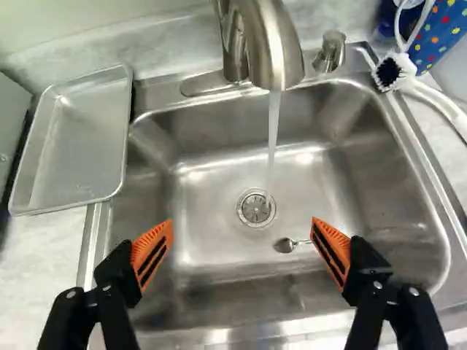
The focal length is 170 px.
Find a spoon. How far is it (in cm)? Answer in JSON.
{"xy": [286, 244], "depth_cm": 46.4}
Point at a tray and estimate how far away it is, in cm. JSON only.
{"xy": [74, 160], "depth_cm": 34.6}
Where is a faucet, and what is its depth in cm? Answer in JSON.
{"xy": [261, 49], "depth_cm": 14.7}
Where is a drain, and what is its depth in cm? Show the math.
Location: (253, 213)
Edges: (236, 208), (275, 208)
Size in pixels = 275 - 236 = 39 px
True size ≈ 11.2 cm
Distance from the camera = focal length × true size / size in pixels = 170 × 11.2 / 39 = 48.8 cm
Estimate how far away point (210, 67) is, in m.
0.404
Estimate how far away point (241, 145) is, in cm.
50.9
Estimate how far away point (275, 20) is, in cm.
14.4
